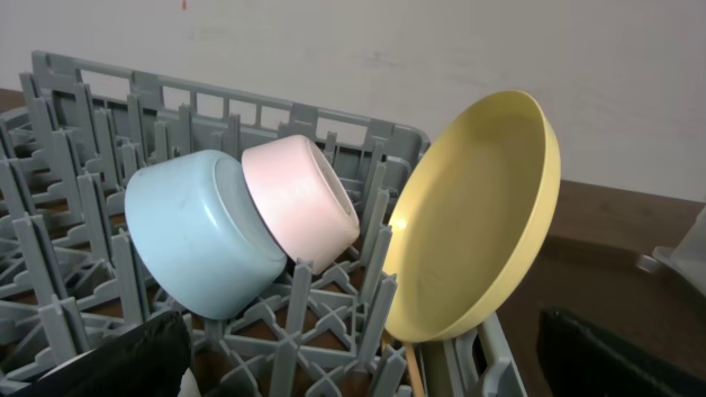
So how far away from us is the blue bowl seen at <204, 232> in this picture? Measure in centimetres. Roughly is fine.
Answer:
21 cm
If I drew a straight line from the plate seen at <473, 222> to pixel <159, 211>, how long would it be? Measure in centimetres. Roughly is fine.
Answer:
20 cm
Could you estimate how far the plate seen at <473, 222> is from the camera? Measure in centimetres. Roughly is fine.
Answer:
26 cm
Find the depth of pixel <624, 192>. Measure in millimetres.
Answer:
683 mm
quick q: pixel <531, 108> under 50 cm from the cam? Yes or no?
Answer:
yes
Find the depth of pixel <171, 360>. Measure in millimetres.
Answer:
86 mm
